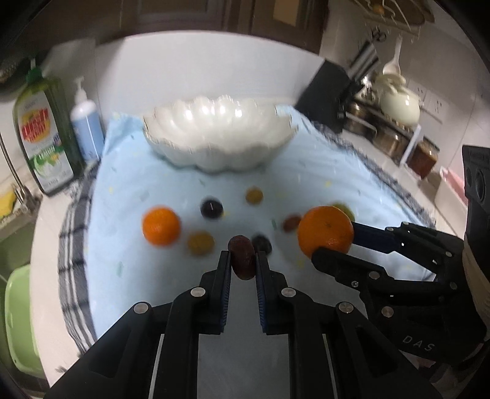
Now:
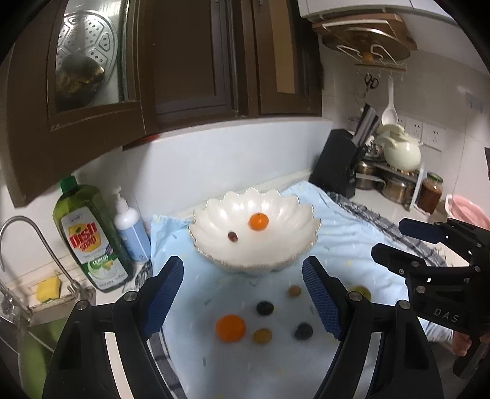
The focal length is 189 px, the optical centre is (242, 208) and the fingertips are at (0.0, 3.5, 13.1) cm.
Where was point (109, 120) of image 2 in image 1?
out of view
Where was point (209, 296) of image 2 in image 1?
[149, 190]
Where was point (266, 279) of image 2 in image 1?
[221, 178]
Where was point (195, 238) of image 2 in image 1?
[149, 130]
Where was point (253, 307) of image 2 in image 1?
[196, 207]
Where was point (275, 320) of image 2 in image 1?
[222, 226]
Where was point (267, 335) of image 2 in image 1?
[207, 244]
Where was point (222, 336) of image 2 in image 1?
[147, 235]
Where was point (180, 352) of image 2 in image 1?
[97, 255]
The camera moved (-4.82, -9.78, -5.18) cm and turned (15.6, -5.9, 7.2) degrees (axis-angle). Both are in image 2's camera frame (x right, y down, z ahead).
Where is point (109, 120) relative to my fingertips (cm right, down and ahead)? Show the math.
Same point in image 1: out of view, so can't triangulate
Depth by eye ≈ 20.3 cm
Right of the camera ≈ -19.7 cm
Down from the camera ≈ -12.9 cm
Offset = (right, down, depth) − fingertips = (-19.7, -12.9, 20.3) − (0.0, 3.5, 13.1) = (-19.7, -16.4, 7.2) cm
Between the fingers? no
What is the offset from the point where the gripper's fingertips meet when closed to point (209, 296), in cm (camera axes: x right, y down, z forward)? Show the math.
Same point in image 1: (149, 190)
Lens distortion: too large to triangulate
Depth by eye ≈ 30.8 cm
Right of the camera ≈ -5.9 cm
Down from the camera ≈ 15.7 cm
Offset = (right, down, depth) − fingertips = (-5.9, 15.7, 30.8) − (0.0, 3.5, 13.1) = (-5.9, 12.2, 17.7) cm
Between the fingers? no
